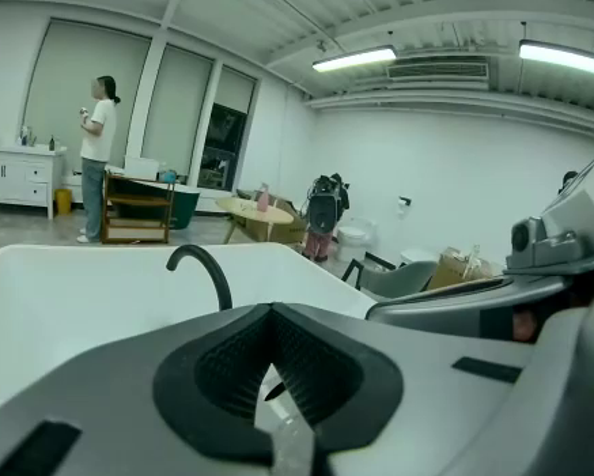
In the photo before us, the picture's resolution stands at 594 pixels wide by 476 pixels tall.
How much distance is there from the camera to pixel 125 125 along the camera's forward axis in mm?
1904

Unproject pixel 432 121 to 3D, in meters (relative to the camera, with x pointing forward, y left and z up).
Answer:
(2.523, -2.075, 1.629)

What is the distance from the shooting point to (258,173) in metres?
3.52

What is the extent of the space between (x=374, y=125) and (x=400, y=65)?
120.4 centimetres

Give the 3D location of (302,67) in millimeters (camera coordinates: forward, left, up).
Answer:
(2712, -177, 2784)

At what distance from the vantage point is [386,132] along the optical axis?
3.01 m

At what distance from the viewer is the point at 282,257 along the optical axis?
1.27 metres

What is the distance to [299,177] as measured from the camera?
417.1 cm

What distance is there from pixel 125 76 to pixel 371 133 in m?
3.86

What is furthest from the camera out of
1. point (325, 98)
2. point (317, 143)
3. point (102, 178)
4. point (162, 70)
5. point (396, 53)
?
point (317, 143)

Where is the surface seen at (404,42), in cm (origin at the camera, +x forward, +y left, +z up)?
(164.4, -134.3, 216.0)

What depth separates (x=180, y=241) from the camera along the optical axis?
2.10 metres

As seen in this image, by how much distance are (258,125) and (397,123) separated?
2321 millimetres

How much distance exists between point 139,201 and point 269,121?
266.1 cm

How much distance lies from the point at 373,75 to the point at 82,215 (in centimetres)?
457.4

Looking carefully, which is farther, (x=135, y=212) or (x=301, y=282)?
(x=135, y=212)

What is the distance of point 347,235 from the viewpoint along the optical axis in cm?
284.4

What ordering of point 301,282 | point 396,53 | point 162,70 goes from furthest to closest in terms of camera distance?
point 162,70, point 396,53, point 301,282

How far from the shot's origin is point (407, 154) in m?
2.85

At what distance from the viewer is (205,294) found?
1013 millimetres

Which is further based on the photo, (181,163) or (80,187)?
(181,163)

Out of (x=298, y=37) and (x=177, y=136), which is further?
(x=177, y=136)

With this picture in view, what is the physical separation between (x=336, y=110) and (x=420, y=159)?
1.87 m
